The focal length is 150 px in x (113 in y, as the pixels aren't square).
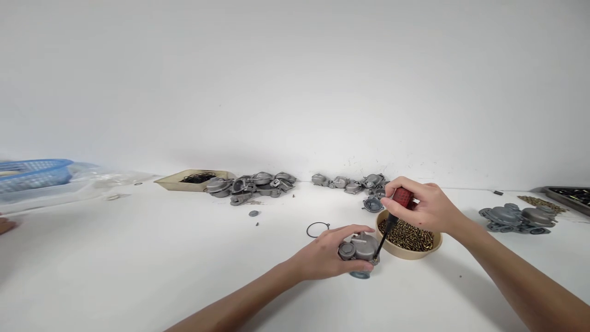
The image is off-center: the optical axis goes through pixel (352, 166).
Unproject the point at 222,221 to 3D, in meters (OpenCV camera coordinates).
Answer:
(-0.354, 0.200, 0.399)

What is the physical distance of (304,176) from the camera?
0.612 m

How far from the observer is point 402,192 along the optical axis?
20.5 centimetres

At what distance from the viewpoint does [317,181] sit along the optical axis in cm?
57.7

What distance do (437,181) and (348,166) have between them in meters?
0.378

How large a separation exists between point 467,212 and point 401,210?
451 mm

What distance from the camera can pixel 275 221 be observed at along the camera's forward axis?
40.5cm

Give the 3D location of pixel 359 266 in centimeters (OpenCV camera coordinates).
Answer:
(1.3, 21.7, 24.0)

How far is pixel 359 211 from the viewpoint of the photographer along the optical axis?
1.497 feet

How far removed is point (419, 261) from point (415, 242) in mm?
46

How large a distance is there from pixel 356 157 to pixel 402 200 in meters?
0.361

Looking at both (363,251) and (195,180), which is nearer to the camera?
(363,251)

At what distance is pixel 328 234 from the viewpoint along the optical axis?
0.261 m

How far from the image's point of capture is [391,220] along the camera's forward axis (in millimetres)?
221

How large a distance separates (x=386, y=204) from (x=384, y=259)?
0.212m

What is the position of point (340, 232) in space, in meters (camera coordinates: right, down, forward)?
(-0.020, 0.153, 0.256)

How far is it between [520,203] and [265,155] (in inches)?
40.93

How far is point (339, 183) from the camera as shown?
1.832 ft

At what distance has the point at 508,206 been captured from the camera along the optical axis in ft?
1.288

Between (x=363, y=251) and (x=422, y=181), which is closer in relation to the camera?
(x=363, y=251)
